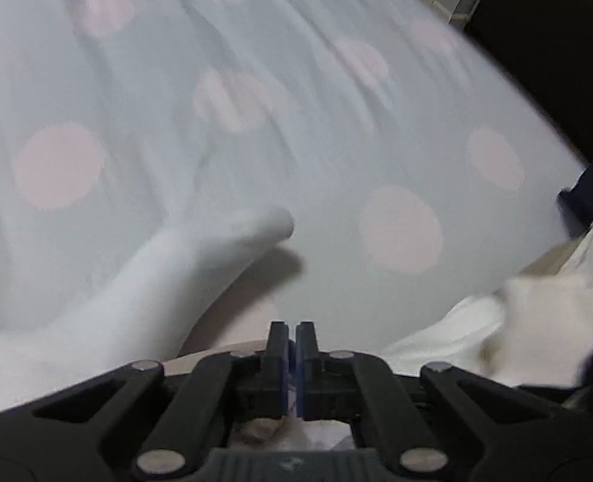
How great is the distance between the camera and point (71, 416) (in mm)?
70

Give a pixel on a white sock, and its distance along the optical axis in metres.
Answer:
(135, 290), 0.223 metres

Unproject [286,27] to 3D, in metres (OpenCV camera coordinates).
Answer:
(-0.010, -0.229, 0.442)

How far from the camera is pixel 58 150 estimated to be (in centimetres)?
29.8

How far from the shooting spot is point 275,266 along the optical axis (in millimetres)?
299

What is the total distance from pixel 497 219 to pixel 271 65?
25.4cm

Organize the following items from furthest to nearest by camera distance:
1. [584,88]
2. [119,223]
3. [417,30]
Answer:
1. [584,88]
2. [417,30]
3. [119,223]

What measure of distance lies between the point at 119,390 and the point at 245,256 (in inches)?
6.87

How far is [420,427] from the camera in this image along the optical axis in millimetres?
66

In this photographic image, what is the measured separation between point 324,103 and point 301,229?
5.44 inches

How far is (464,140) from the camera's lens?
0.420m

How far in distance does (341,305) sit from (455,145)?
21.8 centimetres

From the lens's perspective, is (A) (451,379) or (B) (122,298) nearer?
(A) (451,379)

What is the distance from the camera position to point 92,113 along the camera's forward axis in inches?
12.71

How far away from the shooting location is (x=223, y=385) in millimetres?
82

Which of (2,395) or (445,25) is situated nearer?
(2,395)

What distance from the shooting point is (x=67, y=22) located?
370 millimetres

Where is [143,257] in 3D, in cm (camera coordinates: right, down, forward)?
(-8.2, 0.9, 23.2)
